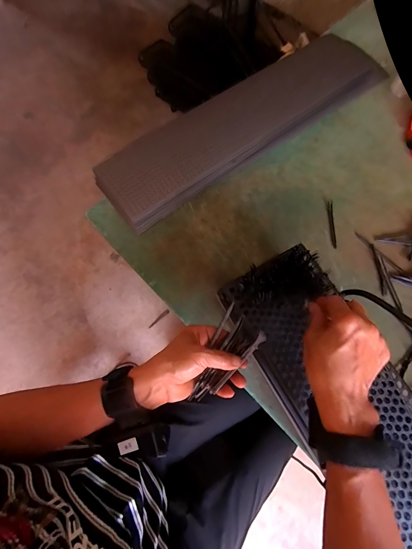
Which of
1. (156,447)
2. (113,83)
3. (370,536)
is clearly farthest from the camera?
(113,83)

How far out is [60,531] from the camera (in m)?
0.215

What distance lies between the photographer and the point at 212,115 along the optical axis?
0.527m

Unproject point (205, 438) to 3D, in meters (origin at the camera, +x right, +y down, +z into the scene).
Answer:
(0.000, 0.277, 0.457)

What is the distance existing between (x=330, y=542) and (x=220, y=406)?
23.7 cm

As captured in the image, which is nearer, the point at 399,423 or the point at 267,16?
the point at 399,423

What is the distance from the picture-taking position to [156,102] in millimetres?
1363

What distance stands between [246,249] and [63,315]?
82.4 cm

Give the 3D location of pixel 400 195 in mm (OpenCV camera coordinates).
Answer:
(374, -152, 521)

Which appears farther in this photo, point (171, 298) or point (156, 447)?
point (171, 298)

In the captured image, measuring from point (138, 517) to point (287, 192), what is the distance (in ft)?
1.811

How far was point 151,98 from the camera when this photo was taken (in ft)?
4.432

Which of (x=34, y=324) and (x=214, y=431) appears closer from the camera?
(x=214, y=431)

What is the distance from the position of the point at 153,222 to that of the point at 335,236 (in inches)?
13.22

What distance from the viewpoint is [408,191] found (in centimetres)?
52.4

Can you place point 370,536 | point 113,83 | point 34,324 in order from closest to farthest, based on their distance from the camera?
point 370,536, point 34,324, point 113,83

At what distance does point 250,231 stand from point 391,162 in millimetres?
324

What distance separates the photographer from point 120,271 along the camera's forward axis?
3.608ft

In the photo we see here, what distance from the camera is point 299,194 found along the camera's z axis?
0.523 m

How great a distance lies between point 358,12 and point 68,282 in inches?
48.72

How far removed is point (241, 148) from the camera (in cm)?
51.5

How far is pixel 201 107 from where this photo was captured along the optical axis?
1.770ft

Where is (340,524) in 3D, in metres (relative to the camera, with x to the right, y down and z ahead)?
(0.110, 0.205, 0.221)
